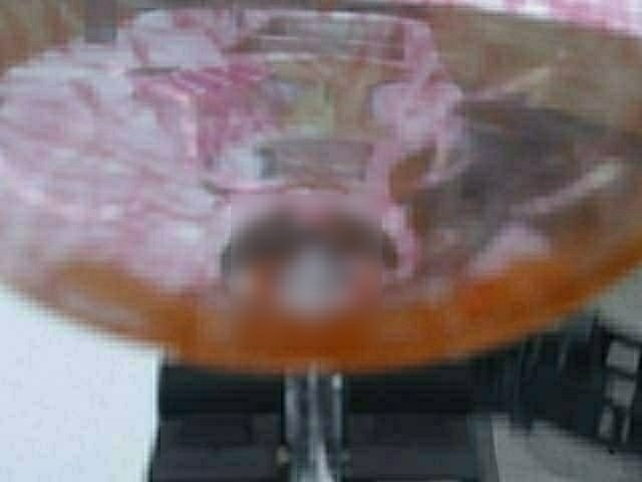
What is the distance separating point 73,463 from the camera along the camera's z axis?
488mm

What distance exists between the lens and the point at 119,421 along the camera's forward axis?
1.728 feet

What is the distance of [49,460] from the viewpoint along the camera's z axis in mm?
489

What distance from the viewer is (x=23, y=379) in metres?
0.565

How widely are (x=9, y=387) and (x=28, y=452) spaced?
3.28 inches

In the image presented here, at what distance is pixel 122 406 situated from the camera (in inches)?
21.32

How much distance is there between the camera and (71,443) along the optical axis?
0.505 metres

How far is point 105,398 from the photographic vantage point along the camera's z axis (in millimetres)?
549

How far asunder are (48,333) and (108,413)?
0.414 feet

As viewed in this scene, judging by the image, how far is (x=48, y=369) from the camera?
0.579 m

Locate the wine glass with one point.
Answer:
[321, 201]

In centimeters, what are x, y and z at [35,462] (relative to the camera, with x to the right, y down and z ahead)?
(-21.0, 14.7, 48.7)

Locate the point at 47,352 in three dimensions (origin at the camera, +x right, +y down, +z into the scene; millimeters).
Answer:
(-247, 82, 598)

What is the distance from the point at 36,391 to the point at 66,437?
66mm
